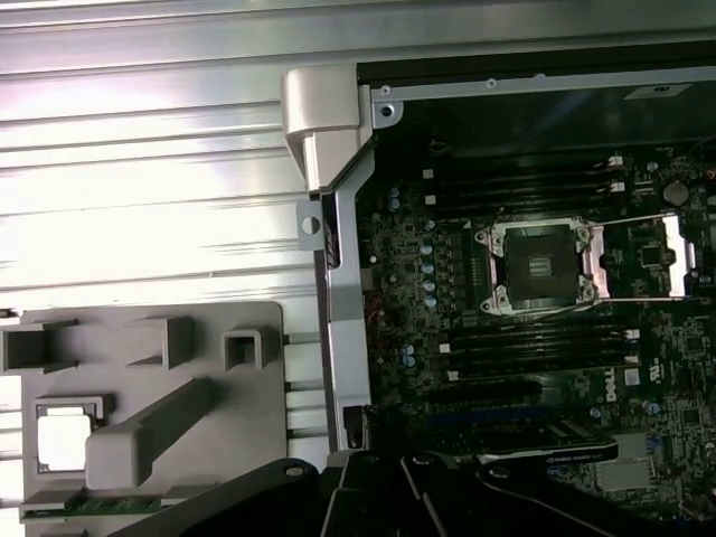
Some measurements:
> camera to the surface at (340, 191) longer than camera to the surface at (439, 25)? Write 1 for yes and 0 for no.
0
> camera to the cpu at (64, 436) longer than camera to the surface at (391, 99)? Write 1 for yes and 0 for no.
1
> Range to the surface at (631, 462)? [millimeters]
349 mm
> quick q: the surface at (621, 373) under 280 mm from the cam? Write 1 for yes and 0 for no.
0
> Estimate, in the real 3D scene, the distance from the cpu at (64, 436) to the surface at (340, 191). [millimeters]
311 mm
